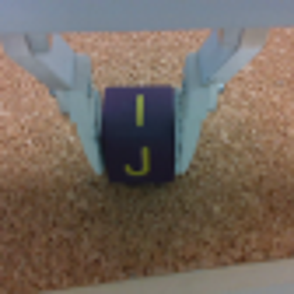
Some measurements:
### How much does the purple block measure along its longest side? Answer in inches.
~1.9 in

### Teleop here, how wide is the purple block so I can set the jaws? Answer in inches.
~1.3 in

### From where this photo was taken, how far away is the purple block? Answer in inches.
~6.7 in

